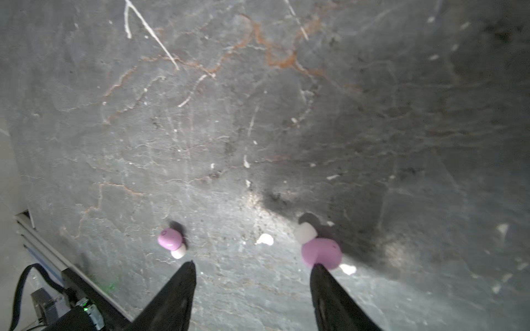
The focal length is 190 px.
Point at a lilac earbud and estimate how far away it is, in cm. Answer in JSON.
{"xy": [170, 238], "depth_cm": 15.9}
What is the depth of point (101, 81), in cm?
17.1
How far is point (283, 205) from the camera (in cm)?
11.8
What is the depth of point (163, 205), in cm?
17.1
